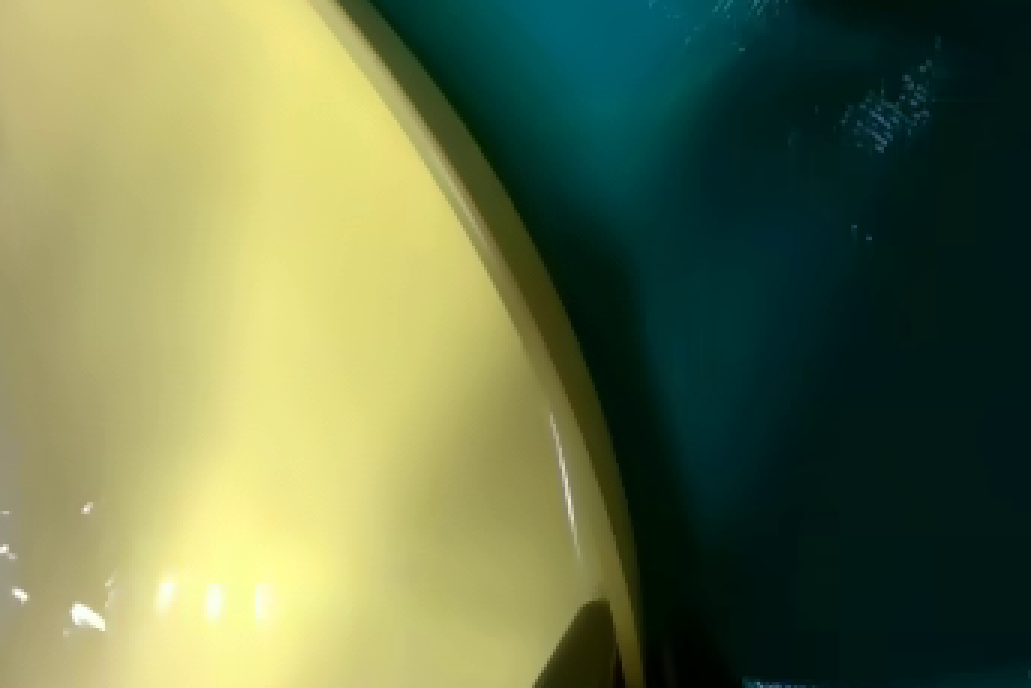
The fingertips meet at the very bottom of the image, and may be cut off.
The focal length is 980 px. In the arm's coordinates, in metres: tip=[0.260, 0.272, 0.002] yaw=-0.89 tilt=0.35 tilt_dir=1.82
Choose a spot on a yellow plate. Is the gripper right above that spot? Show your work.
Yellow plate: at (154, 545)
Where the gripper would land: (661, 613)
Offset right in the picture ≈ -0.069 m
Offset up in the picture ≈ -0.006 m (measured parallel to the ground, though from here the point appears above the landing spot)
Picture right, in the arm's axes = (cos(yaw), sin(yaw)) = (cos(-0.89), sin(-0.89)) = (0.629, -0.777)
Picture up, in the arm's axes = (-sin(yaw), cos(yaw)) = (0.777, 0.629)
Move = offset right × picture right + offset up × picture up = -0.069 × (0.629, -0.777) + (-0.006) × (0.777, 0.629) = (-0.048, 0.050) m
Goal = tip + move = (0.260, 0.272) + (-0.048, 0.050) = (0.212, 0.322) m
Length of the move = √((-0.048)² + 0.050²) = 0.069 m
Lined up (within 0.02 m)? 0.069 ≥ 0.02, so no
